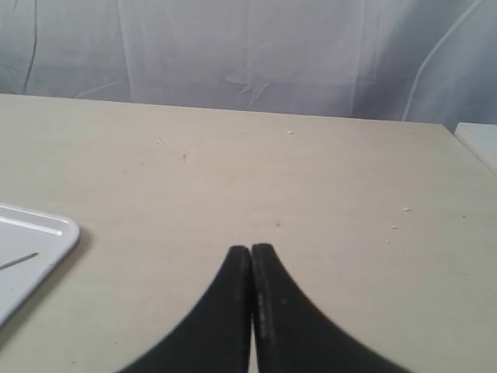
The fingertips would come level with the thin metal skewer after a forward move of 0.212 m.
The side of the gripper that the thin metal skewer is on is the left.
